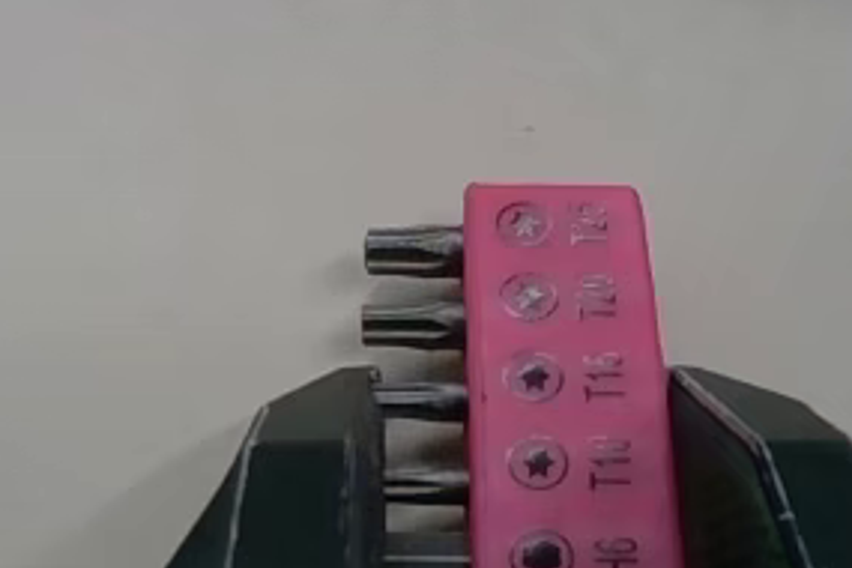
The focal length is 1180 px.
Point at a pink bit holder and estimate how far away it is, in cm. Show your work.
Location: (572, 470)
Edges: (471, 471), (671, 467)
Size in pixels = sqrt((671 - 471)^2 + (471 - 467)^2) = 200 px
True size ≈ 1.5 cm
Distance from the camera = focal length * true size / size in pixels = 1180 * 1.5 / 200 = 8.8 cm
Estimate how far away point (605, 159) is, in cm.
11.2
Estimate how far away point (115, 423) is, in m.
0.10
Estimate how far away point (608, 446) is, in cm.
9.1
